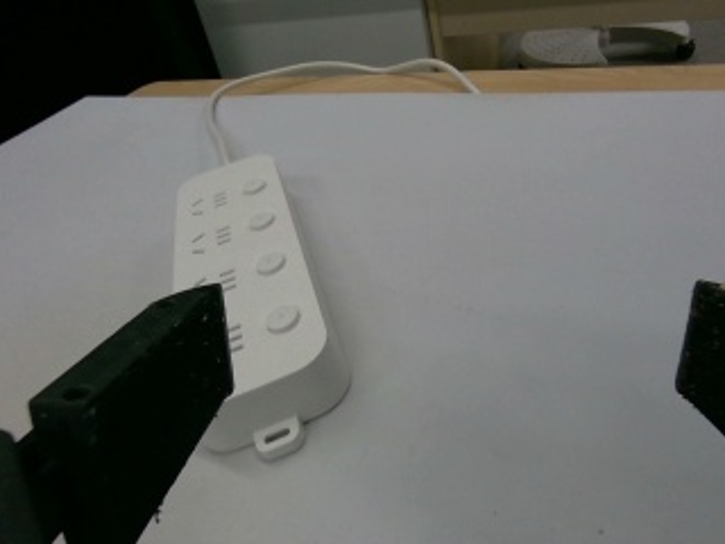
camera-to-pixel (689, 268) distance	21.7 centimeters
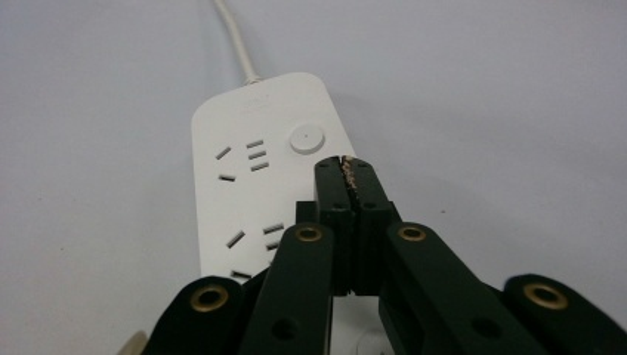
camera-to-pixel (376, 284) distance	7.8 centimeters
